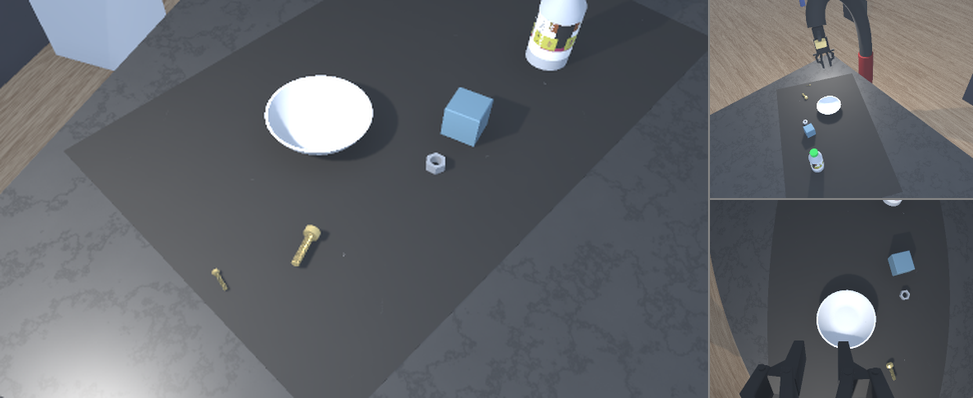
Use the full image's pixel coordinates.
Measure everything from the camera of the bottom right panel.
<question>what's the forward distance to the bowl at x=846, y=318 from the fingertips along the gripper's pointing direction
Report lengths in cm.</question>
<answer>22.6 centimeters in the pointing direction.</answer>
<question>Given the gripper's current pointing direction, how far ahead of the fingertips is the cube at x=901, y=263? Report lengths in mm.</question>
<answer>Around 239 millimeters forward.</answer>
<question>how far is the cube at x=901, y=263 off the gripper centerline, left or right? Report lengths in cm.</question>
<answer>13.9 centimeters to the right, more or less.</answer>
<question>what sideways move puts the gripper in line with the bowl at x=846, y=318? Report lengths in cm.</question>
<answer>3.1 centimeters to the right to line up with the bowl at x=846, y=318.</answer>
